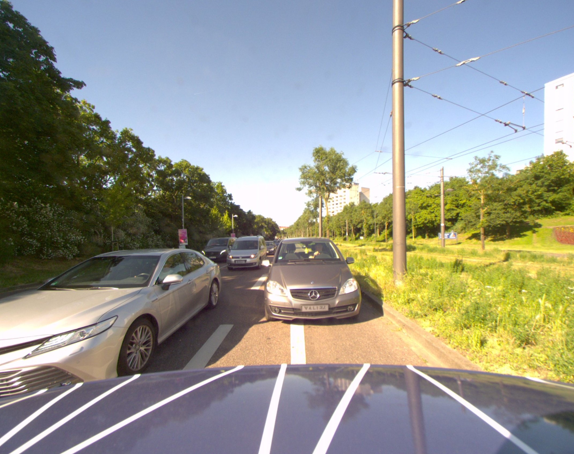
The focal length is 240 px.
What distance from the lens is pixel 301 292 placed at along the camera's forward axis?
412cm

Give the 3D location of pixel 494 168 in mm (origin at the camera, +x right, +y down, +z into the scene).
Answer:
(15212, -4286, 18483)

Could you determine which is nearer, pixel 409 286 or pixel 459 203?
pixel 409 286

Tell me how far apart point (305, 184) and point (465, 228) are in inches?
1283

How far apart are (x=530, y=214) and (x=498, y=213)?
12117mm

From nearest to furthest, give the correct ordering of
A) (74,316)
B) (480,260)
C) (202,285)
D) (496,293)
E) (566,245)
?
(74,316) < (202,285) < (496,293) < (480,260) < (566,245)

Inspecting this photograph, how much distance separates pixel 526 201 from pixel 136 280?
4514cm

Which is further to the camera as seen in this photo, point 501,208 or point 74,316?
point 501,208

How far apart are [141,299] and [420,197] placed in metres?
55.1

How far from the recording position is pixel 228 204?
5730 cm

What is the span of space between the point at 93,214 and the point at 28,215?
5407 mm

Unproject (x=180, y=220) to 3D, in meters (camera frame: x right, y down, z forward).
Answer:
(-13.15, -0.73, 30.03)

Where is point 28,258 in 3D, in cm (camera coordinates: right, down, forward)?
(-1453, 179, 1351)

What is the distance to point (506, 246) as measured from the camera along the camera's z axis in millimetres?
32451

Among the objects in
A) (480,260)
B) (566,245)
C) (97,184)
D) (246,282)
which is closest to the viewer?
(246,282)

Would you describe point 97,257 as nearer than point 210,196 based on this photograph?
Yes

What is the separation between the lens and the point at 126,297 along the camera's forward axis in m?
3.27

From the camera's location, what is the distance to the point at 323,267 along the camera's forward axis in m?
4.86

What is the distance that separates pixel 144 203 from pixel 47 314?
94.2 feet

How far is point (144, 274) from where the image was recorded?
533cm

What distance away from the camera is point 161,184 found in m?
26.5

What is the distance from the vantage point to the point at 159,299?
11.2ft

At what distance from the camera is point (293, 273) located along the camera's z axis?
15.2ft
